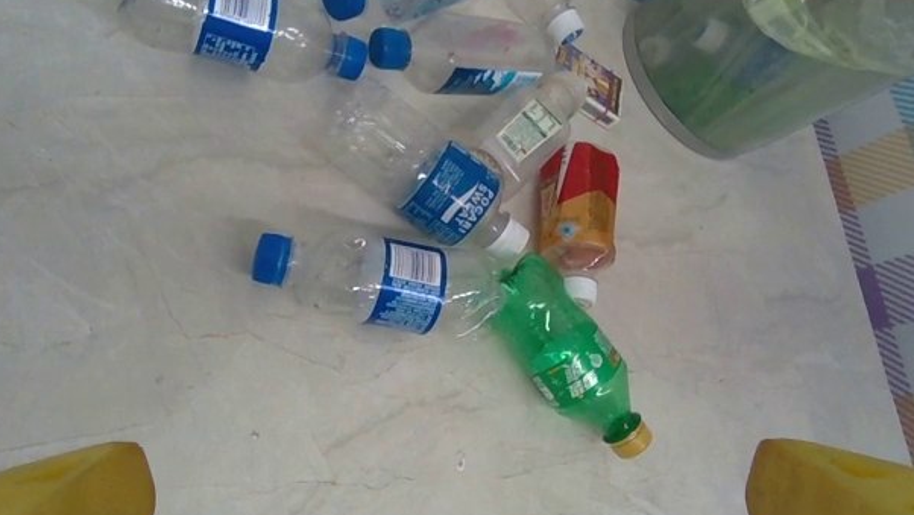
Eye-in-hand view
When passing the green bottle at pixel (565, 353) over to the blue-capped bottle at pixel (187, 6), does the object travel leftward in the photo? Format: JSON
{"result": "yes"}
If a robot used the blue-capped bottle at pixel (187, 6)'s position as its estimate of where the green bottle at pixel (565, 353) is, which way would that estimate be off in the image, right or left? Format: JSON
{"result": "left"}
